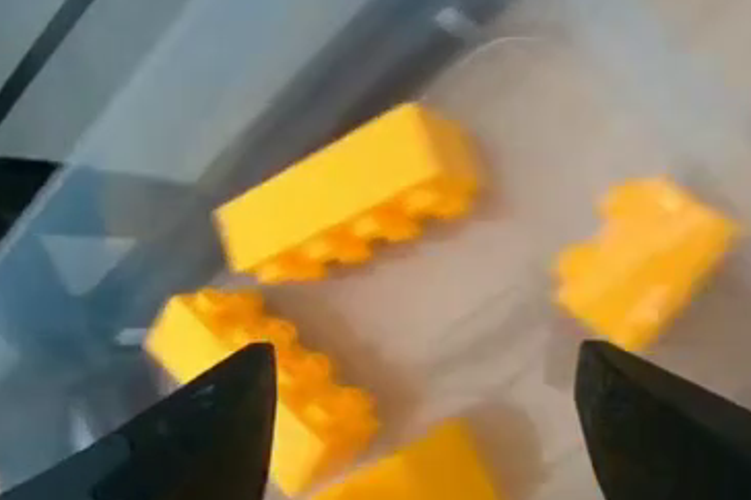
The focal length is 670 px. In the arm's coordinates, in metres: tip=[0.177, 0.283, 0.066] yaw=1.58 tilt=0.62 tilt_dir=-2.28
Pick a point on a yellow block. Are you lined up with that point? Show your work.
Yellow block: at (390, 176)
Spot straight below the gripper: (541, 351)
Offset right in the picture ≈ -0.026 m
Offset up in the picture ≈ 0.042 m
Picture right, in the arm's axes = (cos(yaw), sin(yaw)) = (cos(1.58), sin(1.58)) = (-0.009, 1.000)
Picture up, in the arm's axes = (-sin(yaw), cos(yaw)) = (-1.000, -0.009)
Move = offset right × picture right + offset up × picture up = -0.026 × (-0.009, 1.000) + 0.042 × (-1.000, -0.009) = (-0.042, -0.026) m
Target = tip + move = (0.177, 0.283) + (-0.042, -0.026) = (0.135, 0.257) m
Distance to move = √((-0.042)² + (-0.026)²) = 0.049 m
Lined up (within 0.02 m)? 0.049 ≥ 0.02, so no
